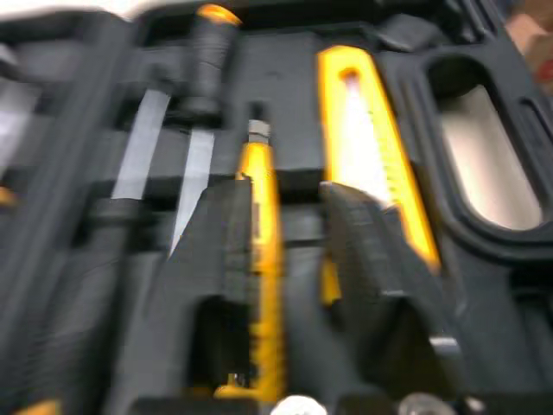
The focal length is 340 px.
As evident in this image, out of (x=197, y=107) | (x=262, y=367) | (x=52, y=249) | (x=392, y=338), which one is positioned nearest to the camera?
(x=392, y=338)

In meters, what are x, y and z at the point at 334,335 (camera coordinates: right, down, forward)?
(0.018, 0.040, 0.104)

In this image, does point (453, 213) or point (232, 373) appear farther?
point (453, 213)

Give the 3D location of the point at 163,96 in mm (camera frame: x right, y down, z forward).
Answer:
(-54, -52, 161)

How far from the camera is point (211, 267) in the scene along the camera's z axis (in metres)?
0.060

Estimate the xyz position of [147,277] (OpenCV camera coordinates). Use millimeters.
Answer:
(-45, 25, 117)

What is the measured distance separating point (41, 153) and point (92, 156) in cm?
2.0

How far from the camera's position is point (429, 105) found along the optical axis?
13.2 cm

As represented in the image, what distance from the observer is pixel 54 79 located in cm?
16.7

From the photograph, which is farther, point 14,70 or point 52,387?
point 14,70

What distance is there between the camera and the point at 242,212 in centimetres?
7.4

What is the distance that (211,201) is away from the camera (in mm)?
77

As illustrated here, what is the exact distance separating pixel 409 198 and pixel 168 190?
0.091m

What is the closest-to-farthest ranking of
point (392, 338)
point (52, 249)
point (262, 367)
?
1. point (392, 338)
2. point (262, 367)
3. point (52, 249)

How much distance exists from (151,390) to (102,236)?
8.4cm

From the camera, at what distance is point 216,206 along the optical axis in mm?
75

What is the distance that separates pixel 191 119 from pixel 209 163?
2.6 centimetres

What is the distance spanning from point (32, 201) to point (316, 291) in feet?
0.362

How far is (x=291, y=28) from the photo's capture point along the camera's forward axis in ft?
0.628

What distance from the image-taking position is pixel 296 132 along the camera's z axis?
0.455 ft

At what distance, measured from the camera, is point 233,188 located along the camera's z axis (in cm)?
8.6

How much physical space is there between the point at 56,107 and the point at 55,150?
0.096 ft

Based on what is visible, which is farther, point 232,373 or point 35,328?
point 35,328
